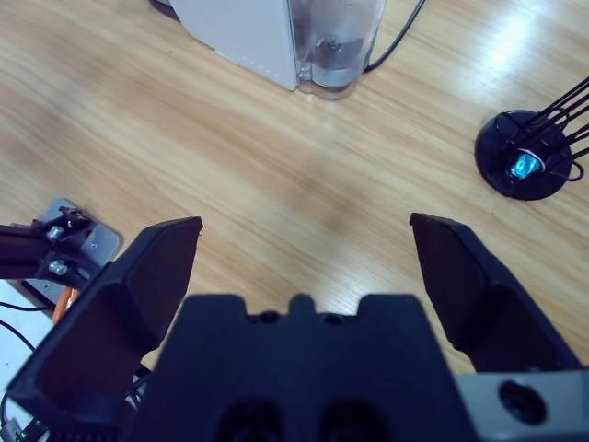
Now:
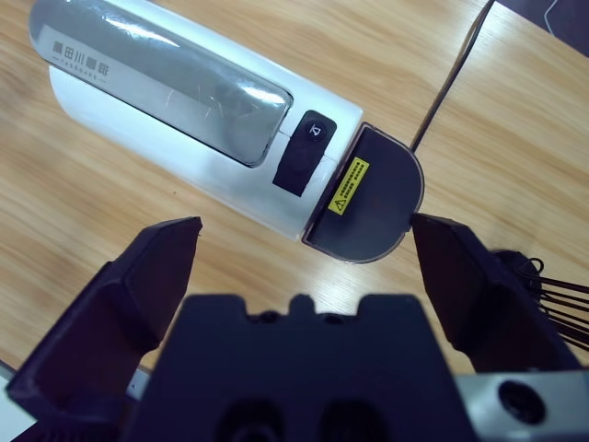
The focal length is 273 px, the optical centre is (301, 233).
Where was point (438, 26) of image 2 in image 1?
out of view
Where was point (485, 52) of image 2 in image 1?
out of view
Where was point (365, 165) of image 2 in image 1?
out of view
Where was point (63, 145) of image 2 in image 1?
[78, 17]
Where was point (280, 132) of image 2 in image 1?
out of view
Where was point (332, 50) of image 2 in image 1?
out of view
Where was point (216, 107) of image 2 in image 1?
out of view
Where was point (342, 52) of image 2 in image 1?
out of view
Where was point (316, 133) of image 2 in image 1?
out of view
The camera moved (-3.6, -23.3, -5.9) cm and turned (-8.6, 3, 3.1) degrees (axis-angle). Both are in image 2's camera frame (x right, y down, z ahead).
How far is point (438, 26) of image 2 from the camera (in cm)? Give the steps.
Match in image 1: out of view, so can't triangulate
Depth ≈ 36.8 cm
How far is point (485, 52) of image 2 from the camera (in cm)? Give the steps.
Match in image 1: out of view, so can't triangulate
Depth ≈ 36.7 cm
